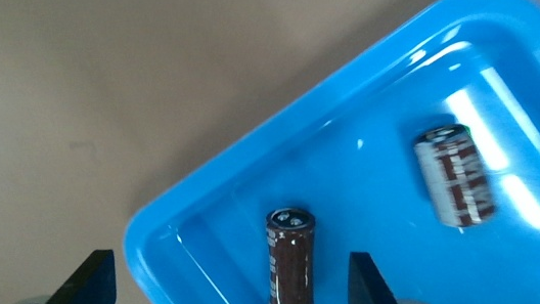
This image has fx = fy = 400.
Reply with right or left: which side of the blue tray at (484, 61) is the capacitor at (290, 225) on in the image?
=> left
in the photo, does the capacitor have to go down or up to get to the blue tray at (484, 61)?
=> up
